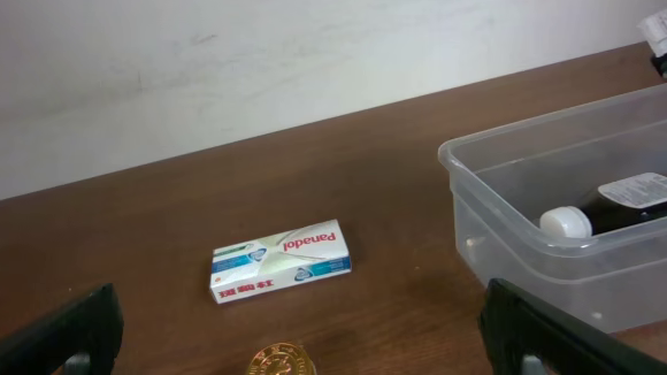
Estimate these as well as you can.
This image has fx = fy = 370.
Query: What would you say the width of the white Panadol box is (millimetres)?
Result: Approximately 49 millimetres.
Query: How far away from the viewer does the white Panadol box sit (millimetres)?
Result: Approximately 326 millimetres.
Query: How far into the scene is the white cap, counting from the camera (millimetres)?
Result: Approximately 287 millimetres.
